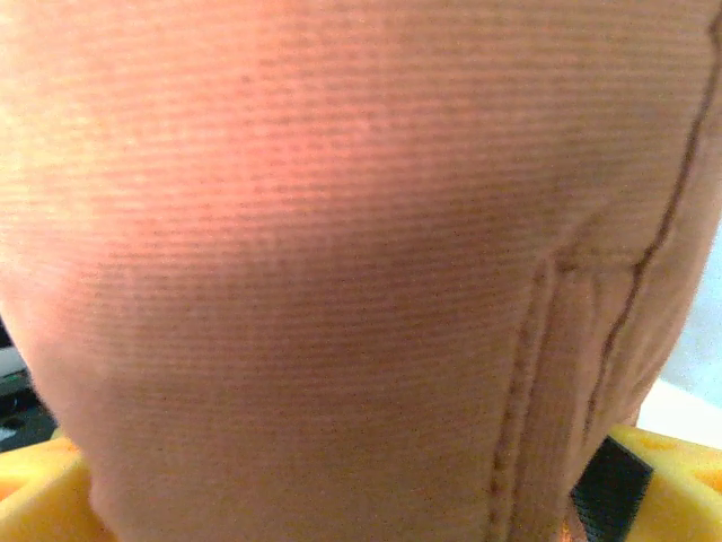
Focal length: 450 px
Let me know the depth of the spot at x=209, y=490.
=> I'd say 6.7 centimeters.
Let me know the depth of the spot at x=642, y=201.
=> I'd say 6.2 centimeters.
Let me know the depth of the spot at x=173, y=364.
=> I'd say 6.1 centimeters.
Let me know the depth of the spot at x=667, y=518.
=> I'd say 6.6 centimeters.
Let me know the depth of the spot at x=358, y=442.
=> I'd say 6.5 centimeters.
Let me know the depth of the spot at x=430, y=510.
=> I'd say 7.0 centimeters.
